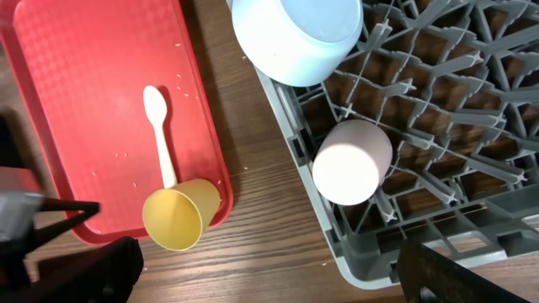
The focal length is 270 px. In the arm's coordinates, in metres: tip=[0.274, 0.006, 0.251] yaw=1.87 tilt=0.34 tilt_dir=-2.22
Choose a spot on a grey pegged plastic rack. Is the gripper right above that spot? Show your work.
Grey pegged plastic rack: at (450, 100)
Spot straight below the gripper: (303, 161)
Gap right in the image ≈ 0.155 m
Gap up in the image ≈ 0.059 m
Image right, in the arm's axes = (cos(yaw), sin(yaw)) = (cos(1.87), sin(1.87)) = (-0.295, 0.956)
Image up, in the arm's axes = (-sin(yaw), cos(yaw)) = (-0.956, -0.295)
Move = gap right × image right + gap up × image up = 0.155 × (-0.295, 0.956) + 0.059 × (-0.956, -0.295) = (-0.102, 0.131) m
Target = tip + move = (0.274, 0.006) + (-0.102, 0.131) = (0.172, 0.137) m
Length of the move = √((-0.102)² + 0.131²) = 0.166 m
Lined up (within 0.02 m)? 0.166 ≥ 0.02, so no
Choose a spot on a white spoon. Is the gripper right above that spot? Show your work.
White spoon: at (154, 100)
Spot straight below the gripper: (303, 161)
Gap right in the image ≈ -0.210 m
Gap up in the image ≈ 0.059 m
Image right, in the arm's axes = (cos(yaw), sin(yaw)) = (cos(1.87), sin(1.87)) = (-0.295, 0.956)
Image up, in the arm's axes = (-sin(yaw), cos(yaw)) = (-0.956, -0.295)
Move = gap right × image right + gap up × image up = -0.210 × (-0.295, 0.956) + 0.059 × (-0.956, -0.295) = (0.006, -0.218) m
Target = tip + move = (0.274, 0.006) + (0.006, -0.218) = (0.280, -0.212) m
Length of the move = √(0.006² + (-0.218)²) = 0.218 m
Lined up (within 0.02 m)? 0.218 ≥ 0.02, so no
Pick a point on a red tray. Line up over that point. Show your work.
Red tray: at (94, 49)
Spot straight below the gripper: (303, 161)
Gap right in the image ≈ -0.310 m
Gap up in the image ≈ 0.133 m
Image right, in the arm's axes = (cos(yaw), sin(yaw)) = (cos(1.87), sin(1.87)) = (-0.295, 0.956)
Image up, in the arm's axes = (-sin(yaw), cos(yaw)) = (-0.956, -0.295)
Move = gap right × image right + gap up × image up = -0.310 × (-0.295, 0.956) + 0.133 × (-0.956, -0.295) = (-0.036, -0.336) m
Target = tip + move = (0.274, 0.006) + (-0.036, -0.336) = (0.238, -0.330) m
Length of the move = √((-0.036)² + (-0.336)²) = 0.338 m
Lined up to begin with (within 0.02 m)? 0.338 ≥ 0.02, so no
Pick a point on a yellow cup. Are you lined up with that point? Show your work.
Yellow cup: at (180, 207)
Spot straight below the gripper: (303, 161)
Gap right in the image ≈ -0.171 m
Gap up in the image ≈ -0.086 m
Image right, in the arm's axes = (cos(yaw), sin(yaw)) = (cos(1.87), sin(1.87)) = (-0.295, 0.956)
Image up, in the arm's axes = (-sin(yaw), cos(yaw)) = (-0.956, -0.295)
Move = gap right × image right + gap up × image up = -0.171 × (-0.295, 0.956) + (-0.086) × (-0.956, -0.295) = (0.133, -0.138) m
Target = tip + move = (0.274, 0.006) + (0.133, -0.138) = (0.407, -0.132) m
Length of the move = √(0.133² + (-0.138)²) = 0.192 m
Lined up (within 0.02 m)? 0.192 ≥ 0.02, so no
